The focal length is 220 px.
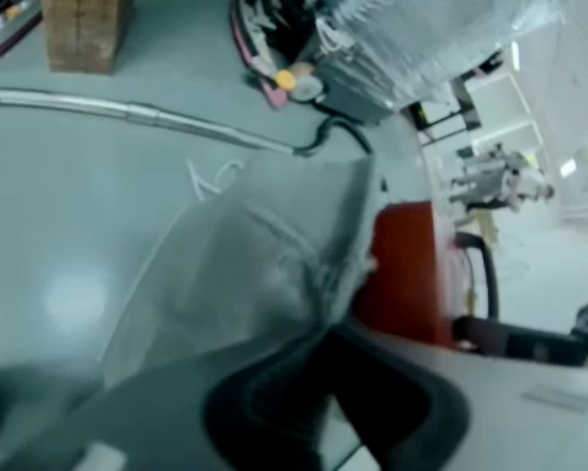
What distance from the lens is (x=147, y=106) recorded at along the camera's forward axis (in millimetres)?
381

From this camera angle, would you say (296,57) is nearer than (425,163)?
Yes

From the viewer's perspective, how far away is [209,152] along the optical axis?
486 mm

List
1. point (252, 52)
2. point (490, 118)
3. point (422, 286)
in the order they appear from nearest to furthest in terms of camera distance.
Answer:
point (422, 286) < point (252, 52) < point (490, 118)

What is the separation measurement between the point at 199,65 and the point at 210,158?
0.288 m

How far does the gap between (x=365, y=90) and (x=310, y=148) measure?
1.011 feet

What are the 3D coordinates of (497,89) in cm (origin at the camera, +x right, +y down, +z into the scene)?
(501.4, -367.0, 334.1)

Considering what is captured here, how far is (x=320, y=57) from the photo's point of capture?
512 millimetres

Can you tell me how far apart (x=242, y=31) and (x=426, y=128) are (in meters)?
1.769

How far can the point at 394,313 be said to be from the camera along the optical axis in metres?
0.139

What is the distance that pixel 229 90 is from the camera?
1.769 feet

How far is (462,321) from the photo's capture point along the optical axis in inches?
6.36

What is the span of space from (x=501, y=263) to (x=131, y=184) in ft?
10.915

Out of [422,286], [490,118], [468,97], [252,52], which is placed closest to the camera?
[422,286]

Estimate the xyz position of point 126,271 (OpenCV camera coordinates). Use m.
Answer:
(-0.307, 0.069, 0.358)

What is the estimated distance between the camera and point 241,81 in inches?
22.24

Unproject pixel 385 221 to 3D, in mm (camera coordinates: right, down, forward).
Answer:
(80, -12, 178)

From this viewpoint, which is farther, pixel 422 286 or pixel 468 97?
pixel 468 97

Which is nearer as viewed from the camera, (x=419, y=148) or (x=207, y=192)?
(x=207, y=192)

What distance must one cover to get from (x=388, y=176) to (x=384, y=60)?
0.615 meters

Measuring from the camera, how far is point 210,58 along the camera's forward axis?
508 millimetres

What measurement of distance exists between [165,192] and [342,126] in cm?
73.1

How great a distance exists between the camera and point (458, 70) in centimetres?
54.8
